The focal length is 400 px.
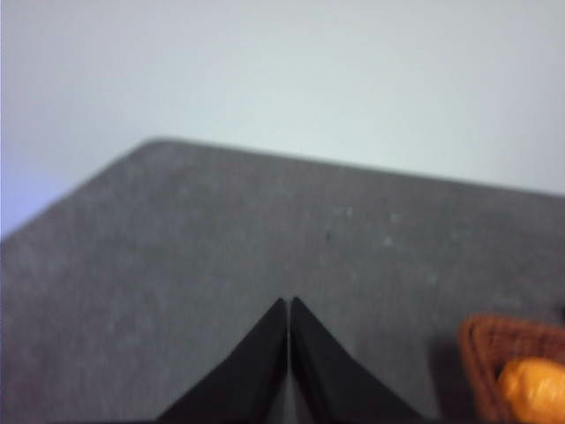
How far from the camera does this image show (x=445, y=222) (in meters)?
0.605

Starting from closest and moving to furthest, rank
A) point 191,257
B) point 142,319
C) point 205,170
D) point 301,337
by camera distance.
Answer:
point 301,337
point 142,319
point 191,257
point 205,170

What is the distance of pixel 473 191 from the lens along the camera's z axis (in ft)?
2.422

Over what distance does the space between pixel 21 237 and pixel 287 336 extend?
443mm

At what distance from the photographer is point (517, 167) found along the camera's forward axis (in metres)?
0.764

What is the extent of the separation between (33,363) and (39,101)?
649 mm

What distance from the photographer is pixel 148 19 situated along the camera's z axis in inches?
27.55

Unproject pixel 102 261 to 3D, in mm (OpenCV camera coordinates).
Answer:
(-198, 52, 419)

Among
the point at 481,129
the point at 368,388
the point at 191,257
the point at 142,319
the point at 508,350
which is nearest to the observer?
the point at 368,388

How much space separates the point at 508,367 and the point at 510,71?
57.1 cm

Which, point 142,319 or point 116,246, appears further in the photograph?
point 116,246

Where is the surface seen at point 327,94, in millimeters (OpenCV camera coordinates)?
(61, -214, 732)

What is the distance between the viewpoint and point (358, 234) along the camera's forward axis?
53.8 cm

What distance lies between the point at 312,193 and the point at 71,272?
0.355m

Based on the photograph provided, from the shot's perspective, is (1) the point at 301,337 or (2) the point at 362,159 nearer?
(1) the point at 301,337

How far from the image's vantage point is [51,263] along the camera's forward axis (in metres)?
0.405

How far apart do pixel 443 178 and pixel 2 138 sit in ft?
2.892

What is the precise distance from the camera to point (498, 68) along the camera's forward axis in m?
0.684

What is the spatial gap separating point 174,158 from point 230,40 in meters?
0.229

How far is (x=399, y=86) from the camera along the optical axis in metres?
0.713

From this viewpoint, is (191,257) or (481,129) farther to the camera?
(481,129)

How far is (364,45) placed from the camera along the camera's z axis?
0.688 metres

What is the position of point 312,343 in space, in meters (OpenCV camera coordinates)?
(0.004, 0.031, 0.096)
